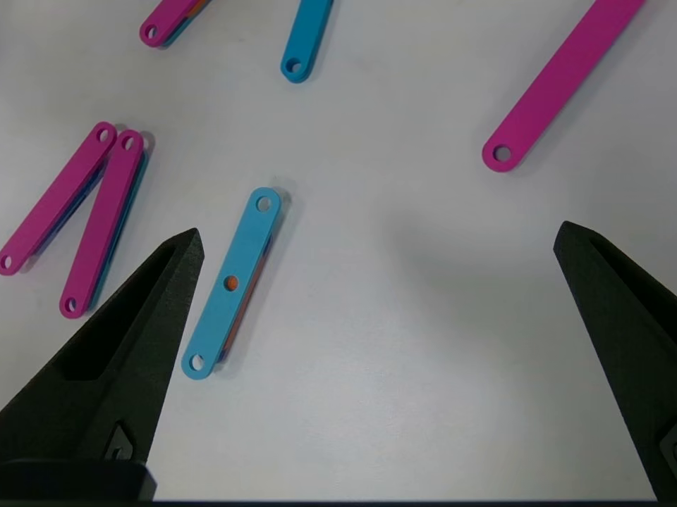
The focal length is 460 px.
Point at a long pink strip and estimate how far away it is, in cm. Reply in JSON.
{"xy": [125, 155], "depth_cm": 29.6}
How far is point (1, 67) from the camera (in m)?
0.35
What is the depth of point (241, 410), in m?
0.27
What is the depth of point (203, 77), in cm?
30.3
